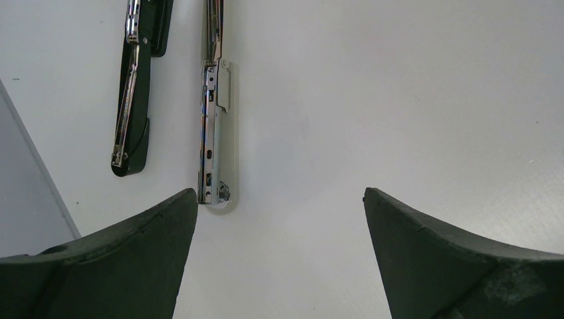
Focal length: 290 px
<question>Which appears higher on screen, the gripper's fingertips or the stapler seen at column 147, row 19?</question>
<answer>The stapler seen at column 147, row 19 is higher in the picture.</answer>
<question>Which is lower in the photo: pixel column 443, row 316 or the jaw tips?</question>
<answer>In the photo, pixel column 443, row 316 appears lower than the jaw tips.</answer>
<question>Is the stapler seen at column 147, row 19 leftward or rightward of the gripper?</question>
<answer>Pretty sure it's left.</answer>
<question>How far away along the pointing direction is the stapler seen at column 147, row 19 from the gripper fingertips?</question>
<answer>Approx. 21.6 cm.</answer>
